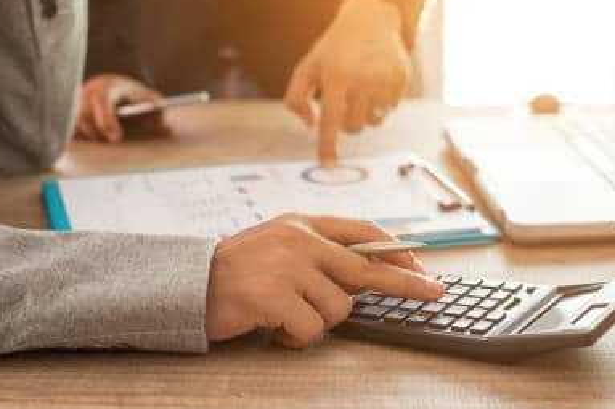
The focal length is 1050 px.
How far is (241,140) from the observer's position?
140cm

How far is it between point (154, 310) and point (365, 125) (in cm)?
75

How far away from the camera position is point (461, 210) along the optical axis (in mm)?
1041

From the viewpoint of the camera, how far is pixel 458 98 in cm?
316

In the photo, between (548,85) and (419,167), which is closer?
(419,167)

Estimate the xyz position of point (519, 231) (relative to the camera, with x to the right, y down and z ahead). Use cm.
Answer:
(19, 2, 97)

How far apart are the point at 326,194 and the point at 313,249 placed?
0.36 meters

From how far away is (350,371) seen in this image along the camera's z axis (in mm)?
709

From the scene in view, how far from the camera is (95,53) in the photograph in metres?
1.65

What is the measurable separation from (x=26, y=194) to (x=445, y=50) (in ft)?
6.87

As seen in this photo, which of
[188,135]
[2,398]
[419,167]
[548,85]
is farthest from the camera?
[548,85]

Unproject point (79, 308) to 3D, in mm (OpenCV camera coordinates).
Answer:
(-154, 71, 715)

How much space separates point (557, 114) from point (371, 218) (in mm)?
444

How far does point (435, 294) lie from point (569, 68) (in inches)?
102

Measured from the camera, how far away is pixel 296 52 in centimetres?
193

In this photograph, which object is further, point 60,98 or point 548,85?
point 548,85

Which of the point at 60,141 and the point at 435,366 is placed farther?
the point at 60,141

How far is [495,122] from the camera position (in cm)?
130

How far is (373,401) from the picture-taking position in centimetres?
67

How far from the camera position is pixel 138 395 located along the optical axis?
67cm

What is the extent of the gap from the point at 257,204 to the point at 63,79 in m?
0.37

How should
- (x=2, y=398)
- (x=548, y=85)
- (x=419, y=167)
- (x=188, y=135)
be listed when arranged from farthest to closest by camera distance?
(x=548, y=85), (x=188, y=135), (x=419, y=167), (x=2, y=398)

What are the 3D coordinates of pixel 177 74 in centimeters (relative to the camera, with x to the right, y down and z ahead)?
(-23, -23, 182)
